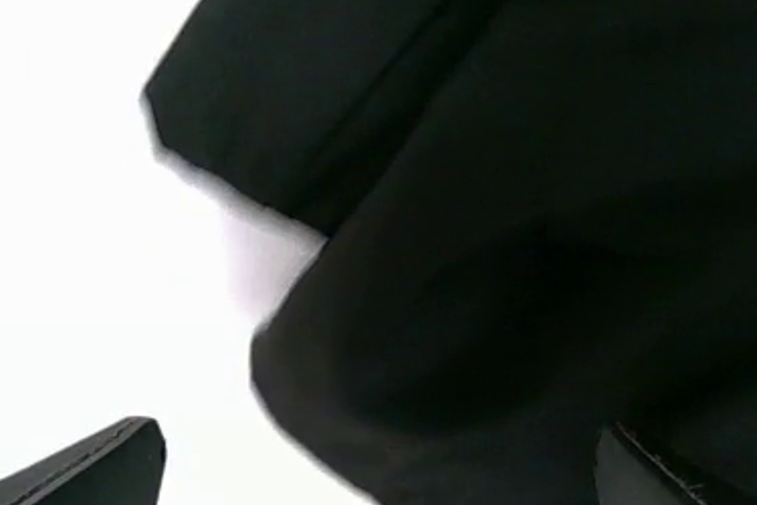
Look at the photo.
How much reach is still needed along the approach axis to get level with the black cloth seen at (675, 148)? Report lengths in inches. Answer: Roughly 1.3 inches ahead of the tips.
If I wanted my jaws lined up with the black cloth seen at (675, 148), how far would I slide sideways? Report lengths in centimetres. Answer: It's 5.2 centimetres to the right.
